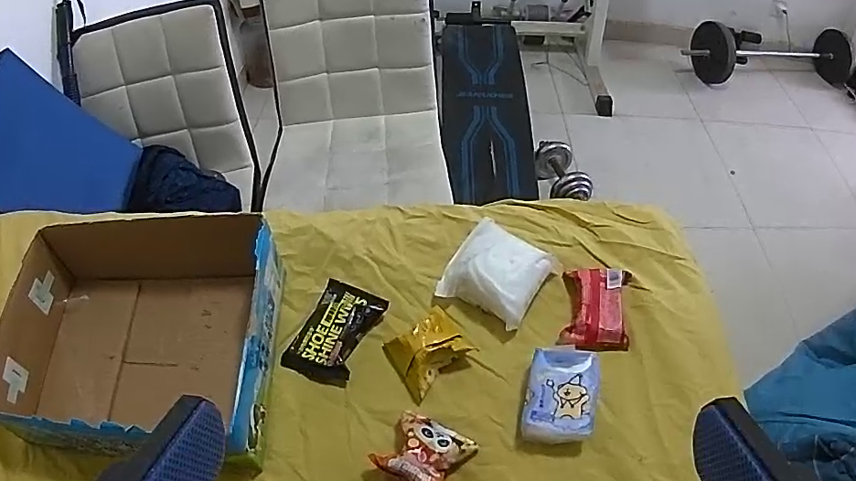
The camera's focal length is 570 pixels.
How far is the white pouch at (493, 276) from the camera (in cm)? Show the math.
Real size ≈ 10.4 cm
Edges: (455, 253), (534, 300)
Size in the image = sqrt((534 - 455)^2 + (300 - 253)^2) = 92 px
Depth = focal length * real size / size in the image = 570 * 10.4 / 92 = 64.4 cm
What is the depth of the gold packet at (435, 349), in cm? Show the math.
Real size ≈ 8.2 cm
Edges: (399, 376), (461, 331)
Size in the image = sqrt((461 - 399)^2 + (376 - 331)^2) = 77 px
Depth = focal length * real size / size in the image = 570 * 8.2 / 77 = 60.7 cm
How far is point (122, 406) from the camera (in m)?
0.54
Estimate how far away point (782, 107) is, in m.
2.17
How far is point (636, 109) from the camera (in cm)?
209.2
